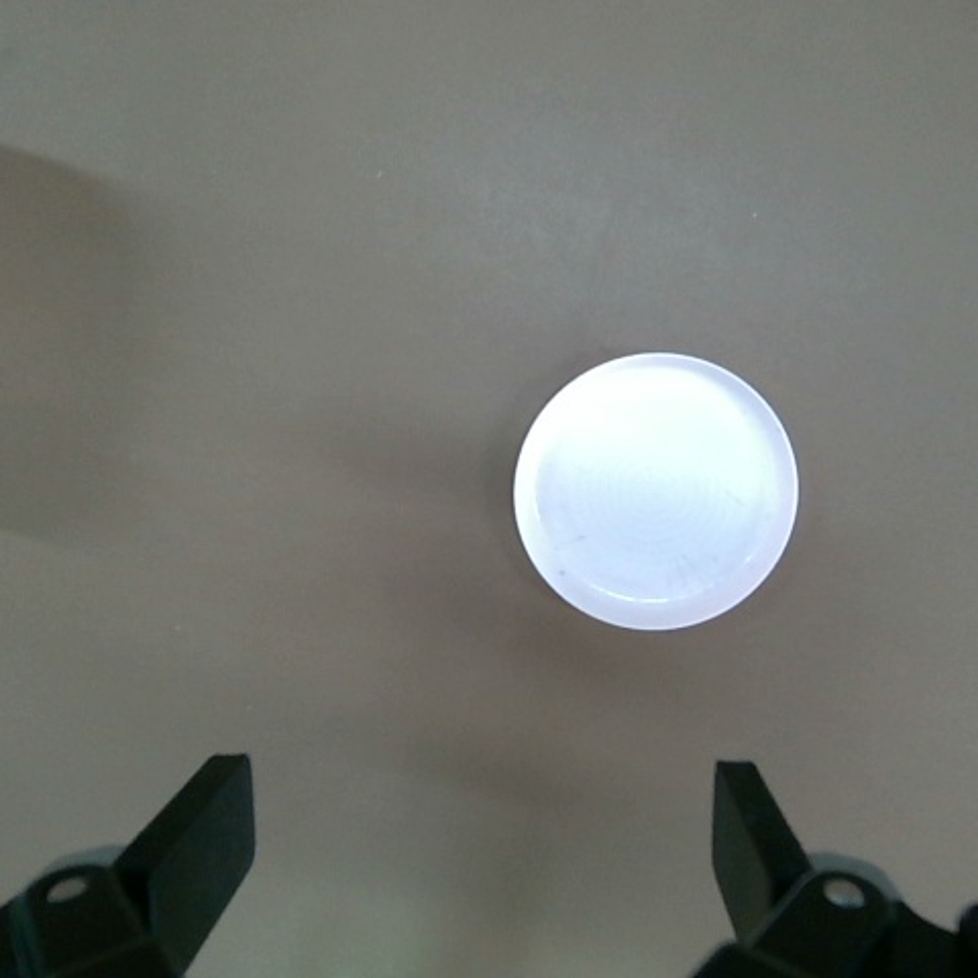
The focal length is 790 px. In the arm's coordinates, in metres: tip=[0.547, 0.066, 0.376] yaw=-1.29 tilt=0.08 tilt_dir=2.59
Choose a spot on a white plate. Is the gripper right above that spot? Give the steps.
White plate: at (657, 463)
Going straight down, the gripper lands at: (554, 486)
Gap right in the image ≈ 0.069 m
Gap up in the image ≈ 0.015 m
Image right, in the arm's axes = (cos(yaw), sin(yaw)) = (cos(-1.29), sin(-1.29)) = (0.277, -0.961)
Image up, in the arm's axes = (-sin(yaw), cos(yaw)) = (0.961, 0.277)
Move = gap right × image right + gap up × image up = 0.069 × (0.277, -0.961) + 0.015 × (0.961, 0.277) = (0.034, -0.062) m
New position = tip + move = (0.547, 0.066) + (0.034, -0.062) = (0.581, 0.004) m
Distance to move = √(0.034² + (-0.062)²) = 0.071 m
Lined up (within 0.02 m)? 0.071 ≥ 0.02, so no
